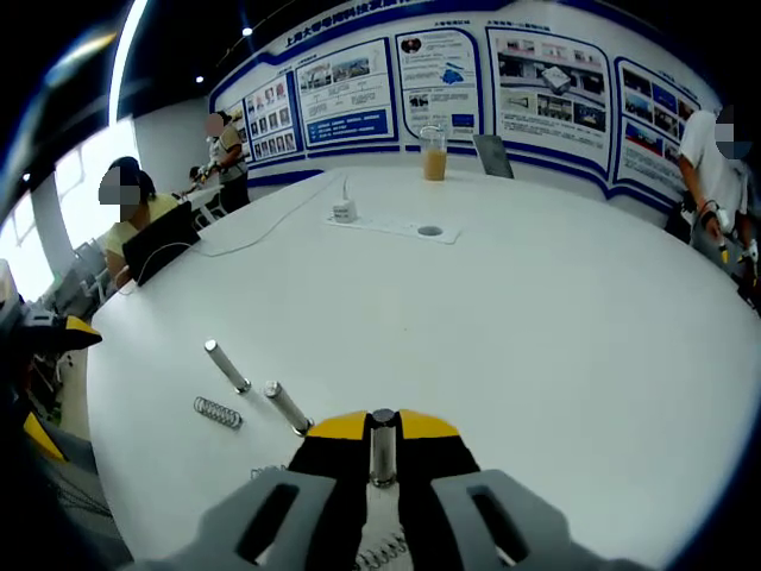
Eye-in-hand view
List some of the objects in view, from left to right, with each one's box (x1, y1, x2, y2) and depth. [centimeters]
- metal spring: [194, 396, 243, 429]; 16.2 cm
- white power adapter: [333, 178, 358, 224]; 44.6 cm
- plastic cup: [420, 125, 447, 181]; 63.4 cm
- gray tablet: [473, 134, 514, 178]; 91.5 cm

